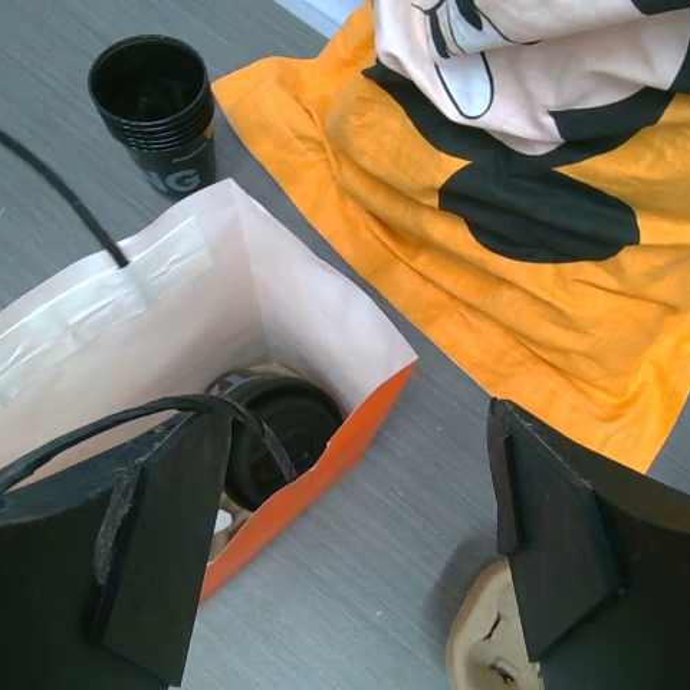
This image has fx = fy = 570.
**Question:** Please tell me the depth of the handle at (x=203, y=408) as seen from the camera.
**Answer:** 13.3 cm.

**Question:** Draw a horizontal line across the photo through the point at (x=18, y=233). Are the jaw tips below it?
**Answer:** Yes.

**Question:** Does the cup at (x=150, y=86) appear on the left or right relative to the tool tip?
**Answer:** Left.

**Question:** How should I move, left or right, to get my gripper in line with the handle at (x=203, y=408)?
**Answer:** Left.

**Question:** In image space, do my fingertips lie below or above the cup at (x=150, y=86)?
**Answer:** Below.

